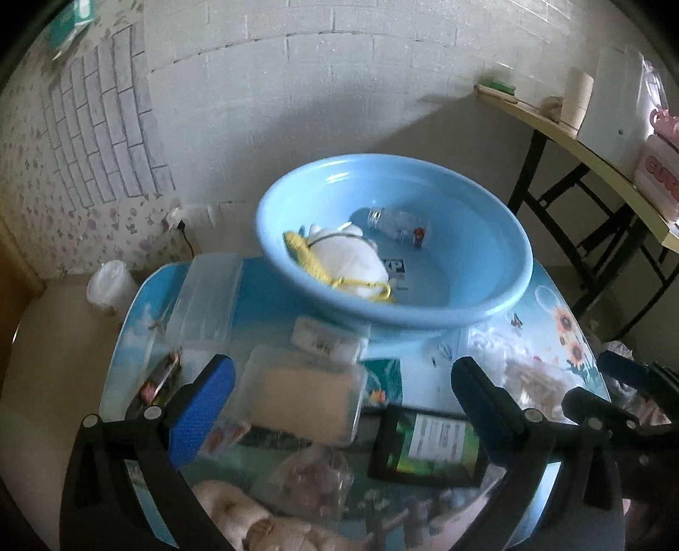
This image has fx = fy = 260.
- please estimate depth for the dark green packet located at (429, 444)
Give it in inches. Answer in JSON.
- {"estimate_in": 5.9}
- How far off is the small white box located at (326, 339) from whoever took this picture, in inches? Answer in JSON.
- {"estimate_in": 6.7}
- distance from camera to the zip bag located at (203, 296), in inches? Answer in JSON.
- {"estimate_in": 9.0}
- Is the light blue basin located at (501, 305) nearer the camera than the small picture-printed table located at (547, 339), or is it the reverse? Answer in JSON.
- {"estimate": "light blue basin"}
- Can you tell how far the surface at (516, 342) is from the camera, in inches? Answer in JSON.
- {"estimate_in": 8.2}
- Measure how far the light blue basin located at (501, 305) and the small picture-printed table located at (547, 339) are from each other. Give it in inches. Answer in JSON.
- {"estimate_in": 6.6}
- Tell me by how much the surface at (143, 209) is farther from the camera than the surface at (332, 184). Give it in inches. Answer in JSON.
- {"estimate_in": 15.8}
